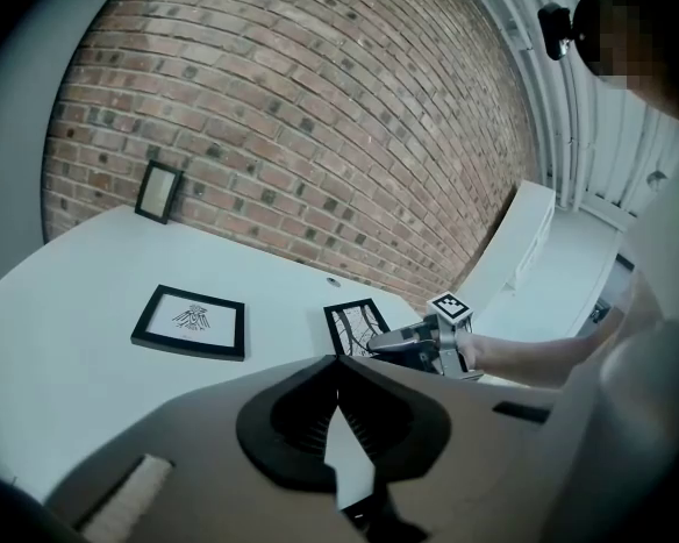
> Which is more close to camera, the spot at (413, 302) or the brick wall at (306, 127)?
the brick wall at (306, 127)
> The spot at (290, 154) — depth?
44.0 centimeters
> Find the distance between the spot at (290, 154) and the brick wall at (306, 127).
9.2 centimeters
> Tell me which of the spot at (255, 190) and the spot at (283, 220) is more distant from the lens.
the spot at (283, 220)
